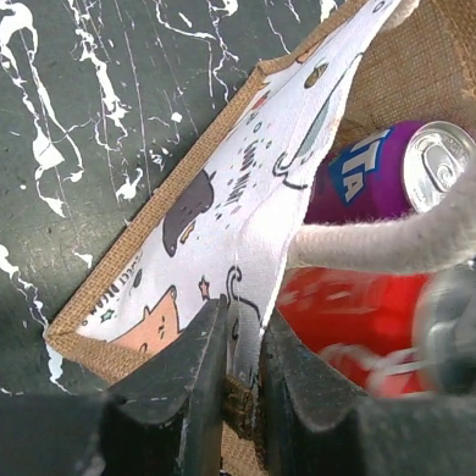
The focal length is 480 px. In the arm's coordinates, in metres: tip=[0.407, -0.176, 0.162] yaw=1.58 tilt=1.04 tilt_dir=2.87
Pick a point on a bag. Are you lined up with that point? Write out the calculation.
Bag: pixel (212, 233)
Where the gripper would land if lowered vertically: (140, 310)
Offset right in the picture ≈ -0.003 m
Offset up in the picture ≈ 0.029 m
Picture right, in the arm's axes = (cos(yaw), sin(yaw)) = (cos(1.58), sin(1.58)) = (-0.009, 1.000)
Picture up, in the arm's axes = (-sin(yaw), cos(yaw)) = (-1.000, -0.009)
Move = offset right × picture right + offset up × picture up = -0.003 × (-0.009, 1.000) + 0.029 × (-1.000, -0.009) = (-0.029, -0.003) m
Goal = tip + move = (0.407, -0.176) + (-0.029, -0.003) = (0.378, -0.179) m
Length of the move = √((-0.029)² + (-0.003)²) = 0.029 m
Lined up (within 0.02 m)? 0.029 ≥ 0.02, so no
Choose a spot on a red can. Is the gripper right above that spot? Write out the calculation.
Red can: pixel (353, 317)
Where the gripper would land if lowered vertically: (140, 310)
Offset right in the picture ≈ 0.033 m
Offset up in the picture ≈ 0.000 m
Picture right, in the arm's axes = (cos(yaw), sin(yaw)) = (cos(1.58), sin(1.58)) = (-0.009, 1.000)
Picture up, in the arm's axes = (-sin(yaw), cos(yaw)) = (-1.000, -0.009)
Move = offset right × picture right + offset up × picture up = 0.033 × (-0.009, 1.000) + 0.000 × (-1.000, -0.009) = (0.000, 0.033) m
Goal = tip + move = (0.407, -0.176) + (0.000, 0.033) = (0.407, -0.143) m
Length of the move = √(0.000² + 0.033²) = 0.033 m
Lined up (within 0.02 m)? 0.033 ≥ 0.02, so no
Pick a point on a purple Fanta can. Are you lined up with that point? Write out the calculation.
Purple Fanta can: pixel (397, 172)
Where the gripper would land if lowered vertically: (140, 310)
Offset right in the picture ≈ 0.090 m
Offset up in the picture ≈ 0.064 m
Picture right, in the arm's axes = (cos(yaw), sin(yaw)) = (cos(1.58), sin(1.58)) = (-0.009, 1.000)
Picture up, in the arm's axes = (-sin(yaw), cos(yaw)) = (-1.000, -0.009)
Move = offset right × picture right + offset up × picture up = 0.090 × (-0.009, 1.000) + 0.064 × (-1.000, -0.009) = (-0.065, 0.089) m
Goal = tip + move = (0.407, -0.176) + (-0.065, 0.089) = (0.342, -0.087) m
Length of the move = √((-0.065)² + 0.089²) = 0.110 m
Lined up (within 0.02 m)? 0.110 ≥ 0.02, so no
